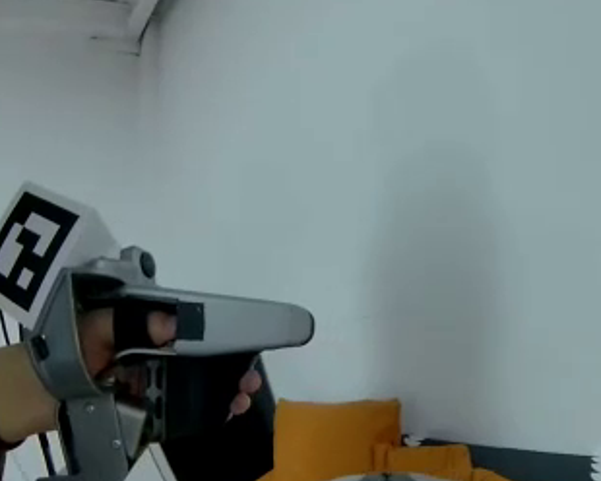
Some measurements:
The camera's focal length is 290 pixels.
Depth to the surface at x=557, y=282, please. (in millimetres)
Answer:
approx. 321 mm
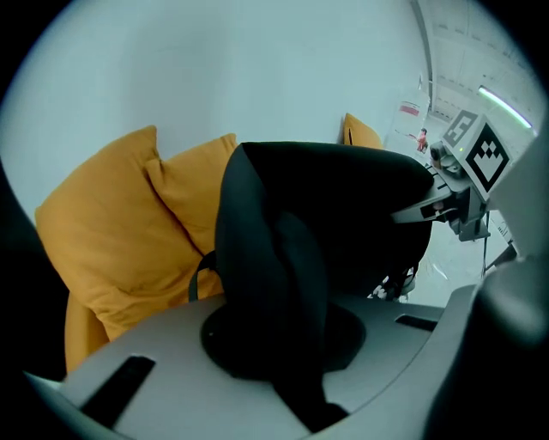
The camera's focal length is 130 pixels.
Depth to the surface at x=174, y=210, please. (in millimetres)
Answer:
approx. 195 mm
